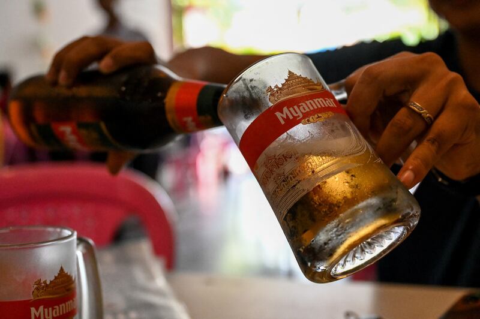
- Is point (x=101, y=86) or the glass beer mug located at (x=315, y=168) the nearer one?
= glass beer mug located at (x=315, y=168)
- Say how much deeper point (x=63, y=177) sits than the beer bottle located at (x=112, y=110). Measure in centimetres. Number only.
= 37.5
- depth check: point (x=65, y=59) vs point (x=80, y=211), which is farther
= point (x=80, y=211)
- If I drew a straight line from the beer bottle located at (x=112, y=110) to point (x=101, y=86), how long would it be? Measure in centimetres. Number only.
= 2.7
